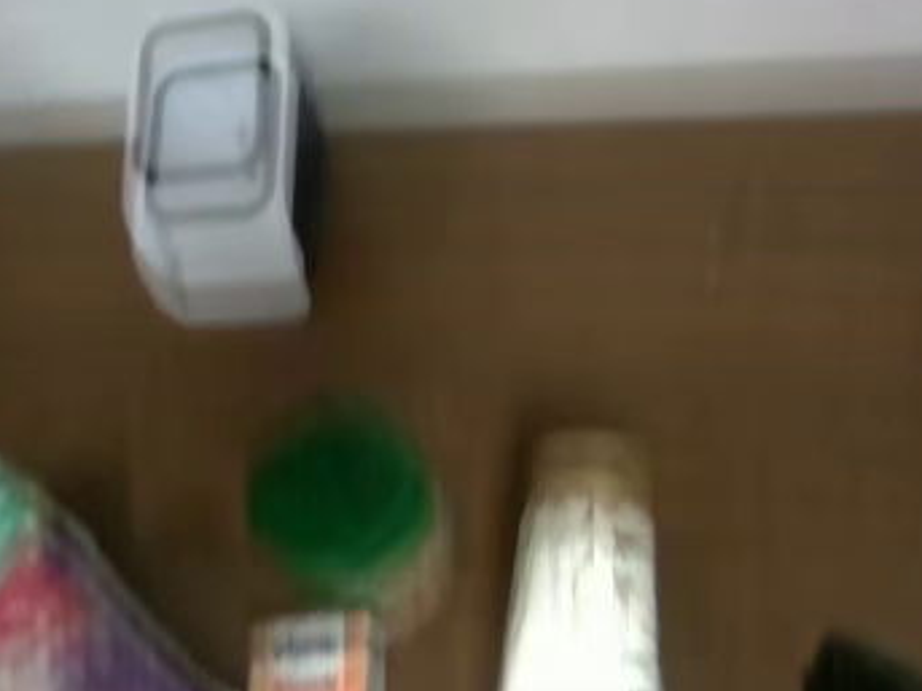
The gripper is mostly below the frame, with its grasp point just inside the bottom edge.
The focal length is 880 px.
**How far are the gripper fingertips from the green-lidded jar at pixel column 345, row 514? [inches]**
8.6 inches

